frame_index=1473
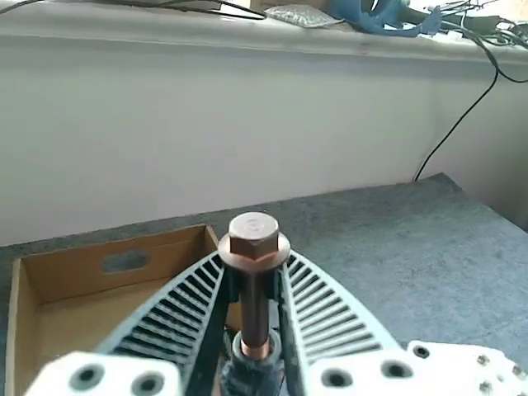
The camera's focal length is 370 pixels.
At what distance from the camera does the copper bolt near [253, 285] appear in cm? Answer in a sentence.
Along the camera's viewing axis, the copper bolt near [253, 285] is 10.7 cm out.
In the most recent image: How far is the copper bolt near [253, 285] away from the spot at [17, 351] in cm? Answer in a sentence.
The 3D distance between the copper bolt near [253, 285] and the spot at [17, 351] comes to 25.6 cm.
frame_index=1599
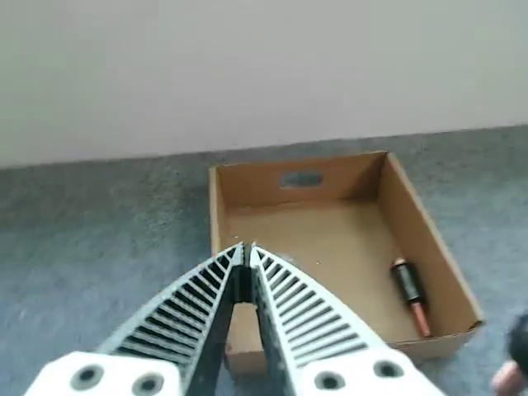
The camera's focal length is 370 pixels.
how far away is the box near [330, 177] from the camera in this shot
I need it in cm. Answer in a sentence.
From the lens, the box near [330, 177] is about 38.5 cm away.
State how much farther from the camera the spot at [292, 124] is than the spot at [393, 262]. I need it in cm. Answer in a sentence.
Along the optical axis, the spot at [292, 124] is offset behind the spot at [393, 262] by 11.3 cm.
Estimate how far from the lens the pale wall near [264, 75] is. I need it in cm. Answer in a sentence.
Along the camera's viewing axis, the pale wall near [264, 75] is 40.3 cm out.
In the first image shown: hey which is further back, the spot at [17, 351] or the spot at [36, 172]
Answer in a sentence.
When the spot at [17, 351] and the spot at [36, 172] are compared by camera distance, the farther is the spot at [36, 172].
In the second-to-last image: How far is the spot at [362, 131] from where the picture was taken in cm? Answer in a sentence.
The distance between the lens and the spot at [362, 131] is 58.4 cm.
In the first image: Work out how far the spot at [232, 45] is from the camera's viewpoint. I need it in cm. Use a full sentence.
The distance between the camera and the spot at [232, 45] comes out to 39.6 cm.
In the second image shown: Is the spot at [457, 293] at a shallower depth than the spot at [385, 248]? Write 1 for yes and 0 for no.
1
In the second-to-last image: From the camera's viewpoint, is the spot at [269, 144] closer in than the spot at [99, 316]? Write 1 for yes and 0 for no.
0
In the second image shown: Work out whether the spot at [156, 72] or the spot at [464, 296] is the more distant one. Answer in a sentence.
In terms of distance to the camera, between the spot at [156, 72] and the spot at [464, 296] the larger belongs to the spot at [156, 72].
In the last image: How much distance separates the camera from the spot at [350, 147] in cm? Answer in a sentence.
Seen from the camera, the spot at [350, 147] lies at a depth of 48.1 cm.
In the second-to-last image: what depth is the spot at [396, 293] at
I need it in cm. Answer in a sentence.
The picture puts the spot at [396, 293] at a depth of 45.9 cm.
